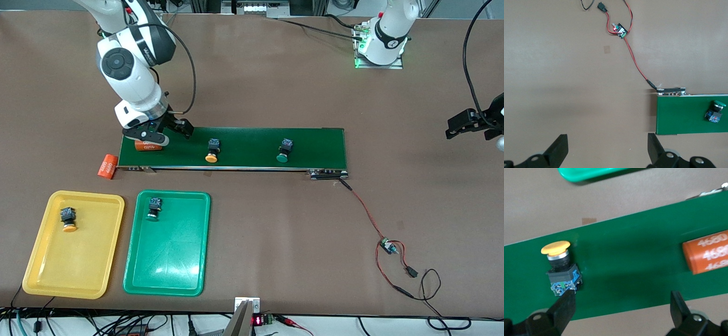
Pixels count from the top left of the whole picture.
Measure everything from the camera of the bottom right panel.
### How much lateral travel brings the tool tip in line with the switch near (561, 268), in mm? Return JSON. Use signs: + is right.
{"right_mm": -96}

### How far must the jaws travel forward to reach the level of the switch near (561, 268), in mm? Return JSON.
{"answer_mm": 73}

